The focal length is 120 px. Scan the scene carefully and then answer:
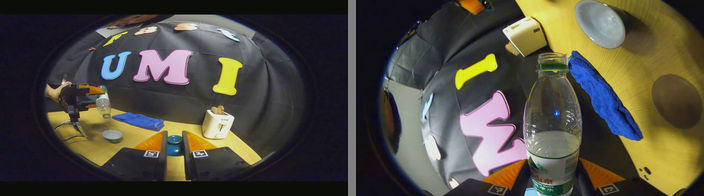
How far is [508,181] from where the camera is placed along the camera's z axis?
0.08m

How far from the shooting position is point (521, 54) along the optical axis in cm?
59.4

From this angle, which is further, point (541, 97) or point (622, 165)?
point (622, 165)

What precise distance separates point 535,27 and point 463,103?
0.54m

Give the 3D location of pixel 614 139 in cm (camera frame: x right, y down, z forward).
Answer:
(30.7, 17.0, 32.0)

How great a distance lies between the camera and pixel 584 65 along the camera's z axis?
26.6 cm

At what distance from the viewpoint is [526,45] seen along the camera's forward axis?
1.709ft

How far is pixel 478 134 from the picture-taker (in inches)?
17.66

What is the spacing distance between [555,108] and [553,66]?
0.127 ft

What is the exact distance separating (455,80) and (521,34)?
512 millimetres

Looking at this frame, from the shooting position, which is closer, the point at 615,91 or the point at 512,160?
the point at 615,91

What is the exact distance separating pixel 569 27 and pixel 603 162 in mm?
502

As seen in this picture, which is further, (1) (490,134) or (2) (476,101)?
(2) (476,101)

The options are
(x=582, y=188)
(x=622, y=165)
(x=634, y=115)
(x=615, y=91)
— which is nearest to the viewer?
(x=582, y=188)

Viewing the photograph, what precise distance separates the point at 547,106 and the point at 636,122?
23.8 cm

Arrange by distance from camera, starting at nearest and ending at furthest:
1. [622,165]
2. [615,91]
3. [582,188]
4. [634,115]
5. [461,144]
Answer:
[582,188] < [634,115] < [615,91] < [622,165] < [461,144]

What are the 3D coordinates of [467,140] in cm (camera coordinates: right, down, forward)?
(-31.0, 21.6, 45.7)

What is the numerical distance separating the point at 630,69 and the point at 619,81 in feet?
0.19

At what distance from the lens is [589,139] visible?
13.57 inches

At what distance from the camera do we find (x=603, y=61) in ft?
0.65

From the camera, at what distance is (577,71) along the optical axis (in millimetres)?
335

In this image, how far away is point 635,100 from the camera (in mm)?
150

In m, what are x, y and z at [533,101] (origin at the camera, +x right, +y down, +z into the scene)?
(0.003, 0.003, 0.098)
